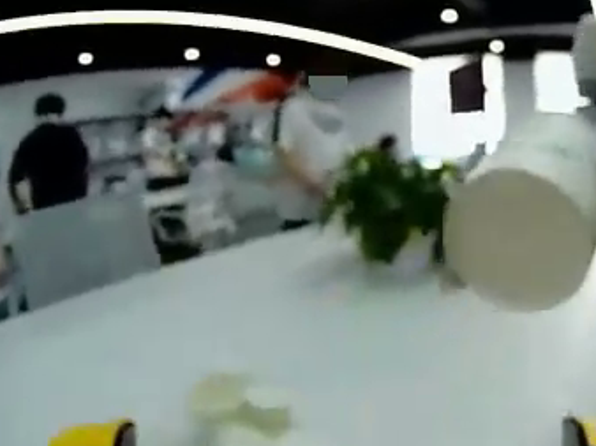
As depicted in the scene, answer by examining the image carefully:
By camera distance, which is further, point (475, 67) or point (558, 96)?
point (558, 96)

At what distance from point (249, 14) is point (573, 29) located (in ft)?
12.498

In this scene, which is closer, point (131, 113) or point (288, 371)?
point (288, 371)

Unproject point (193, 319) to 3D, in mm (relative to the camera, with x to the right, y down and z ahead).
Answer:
(-222, 197, 747)

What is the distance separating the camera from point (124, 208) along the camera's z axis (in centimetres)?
108.8

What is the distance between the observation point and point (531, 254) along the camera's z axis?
10.3 cm

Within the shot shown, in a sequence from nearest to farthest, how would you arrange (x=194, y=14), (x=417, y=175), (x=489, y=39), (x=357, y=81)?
(x=417, y=175), (x=194, y=14), (x=489, y=39), (x=357, y=81)

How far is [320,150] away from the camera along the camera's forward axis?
62.44 inches

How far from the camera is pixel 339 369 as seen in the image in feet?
1.749

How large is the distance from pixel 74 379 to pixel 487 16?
204.06 inches

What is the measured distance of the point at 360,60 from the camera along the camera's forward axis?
237.70 inches

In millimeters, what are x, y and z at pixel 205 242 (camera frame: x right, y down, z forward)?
(-693, 135, 2757)

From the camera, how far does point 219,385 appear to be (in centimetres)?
38.5

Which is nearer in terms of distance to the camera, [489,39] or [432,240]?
[432,240]

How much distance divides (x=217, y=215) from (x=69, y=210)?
1.825 meters

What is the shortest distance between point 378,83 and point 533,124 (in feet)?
21.389

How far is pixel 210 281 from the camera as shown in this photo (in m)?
0.975

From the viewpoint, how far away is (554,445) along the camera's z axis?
0.988 feet

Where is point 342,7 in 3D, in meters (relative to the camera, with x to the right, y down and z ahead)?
(0.470, -2.653, 4.055)

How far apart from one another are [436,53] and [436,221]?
5562 millimetres

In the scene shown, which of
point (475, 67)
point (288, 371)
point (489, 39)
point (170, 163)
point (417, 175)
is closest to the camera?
point (288, 371)

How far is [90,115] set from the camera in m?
4.244

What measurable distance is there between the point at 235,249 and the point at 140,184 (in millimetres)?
4037
